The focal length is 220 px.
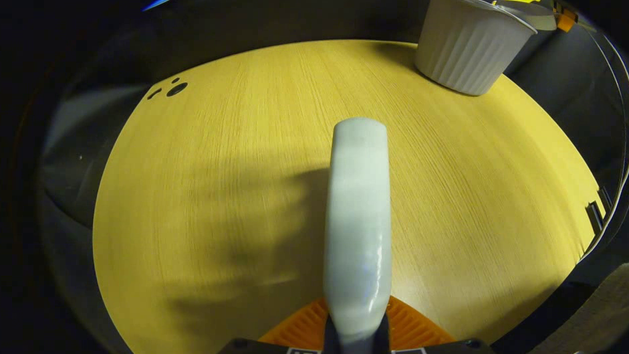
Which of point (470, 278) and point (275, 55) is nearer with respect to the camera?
point (470, 278)

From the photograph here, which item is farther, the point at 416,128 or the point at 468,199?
the point at 416,128

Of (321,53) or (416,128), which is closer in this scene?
(416,128)

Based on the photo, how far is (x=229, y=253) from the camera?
0.610 feet

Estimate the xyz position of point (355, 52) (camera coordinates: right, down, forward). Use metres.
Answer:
(0.074, -0.319, 0.397)

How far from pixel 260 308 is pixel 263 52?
1.778 feet

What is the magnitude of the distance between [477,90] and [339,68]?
271mm

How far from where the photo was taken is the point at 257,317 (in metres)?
0.152

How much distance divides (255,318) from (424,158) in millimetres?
270

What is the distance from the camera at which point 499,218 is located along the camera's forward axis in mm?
183

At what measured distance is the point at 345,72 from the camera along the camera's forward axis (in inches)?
13.43

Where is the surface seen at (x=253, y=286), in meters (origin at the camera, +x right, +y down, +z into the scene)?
(-0.062, 0.111, 0.169)

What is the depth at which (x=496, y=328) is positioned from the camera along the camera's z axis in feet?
0.359

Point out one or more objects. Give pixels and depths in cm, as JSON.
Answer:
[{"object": "broom", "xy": [357, 222], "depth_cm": 10.6}, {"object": "desktop", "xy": [208, 168], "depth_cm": 24.1}]

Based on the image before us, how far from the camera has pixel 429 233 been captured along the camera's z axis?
18.4 cm

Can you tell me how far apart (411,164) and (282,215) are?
0.157 m

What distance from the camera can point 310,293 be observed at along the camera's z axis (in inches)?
6.42

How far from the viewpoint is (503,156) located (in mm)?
234
